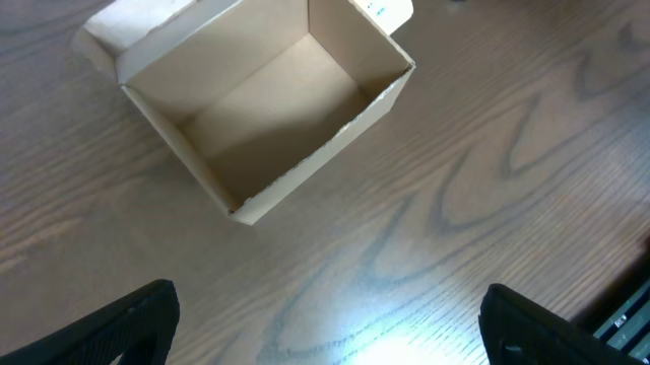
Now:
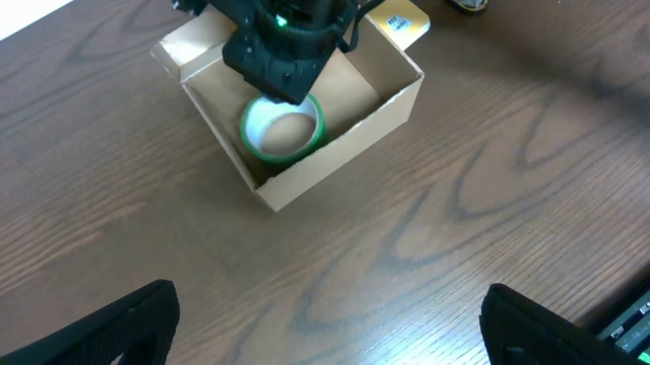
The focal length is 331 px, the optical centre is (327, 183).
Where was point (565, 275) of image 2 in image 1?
[545, 288]
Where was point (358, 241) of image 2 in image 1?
[334, 259]
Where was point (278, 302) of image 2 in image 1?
[247, 330]
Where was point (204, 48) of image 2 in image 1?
[148, 27]
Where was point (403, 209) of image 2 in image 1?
[383, 222]
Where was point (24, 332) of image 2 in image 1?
out of view
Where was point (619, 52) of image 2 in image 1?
[603, 51]
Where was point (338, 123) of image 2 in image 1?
[314, 120]
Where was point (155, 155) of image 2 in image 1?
[92, 160]
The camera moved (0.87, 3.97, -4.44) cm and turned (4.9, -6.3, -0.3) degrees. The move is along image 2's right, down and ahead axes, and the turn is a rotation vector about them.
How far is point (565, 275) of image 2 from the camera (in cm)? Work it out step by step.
In image 1: (545, 288)
Lens distortion: small
Without the rotation = (545, 288) rotated by (-4.9, 6.3, 0.3) degrees = (610, 332)
Parallax in y = 332 - 275 = 57 px
Pixels from centre = 332 - 183 = 149 px
Depth = (focal length * move down - pixels from centre * move ahead) / parallax = (331 * 3.97 - 149 * (-4.44)) / 57 = (1314.07 - (-661.56)) / 57 = 1975.63 / 57 = 34.7 cm
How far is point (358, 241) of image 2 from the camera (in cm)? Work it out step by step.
In image 1: (334, 259)
Lens distortion: small
Without the rotation = (334, 259) rotated by (-4.9, 6.3, 0.3) degrees = (371, 290)
Parallax in y = 290 - 241 = 49 px
Pixels from centre = 290 - 183 = 107 px
Depth = (focal length * move down - pixels from centre * move ahead) / parallax = (331 * 3.97 - 107 * (-4.44)) / 49 = (1314.07 - (-475.08)) / 49 = 1789.15 / 49 = 36.5 cm
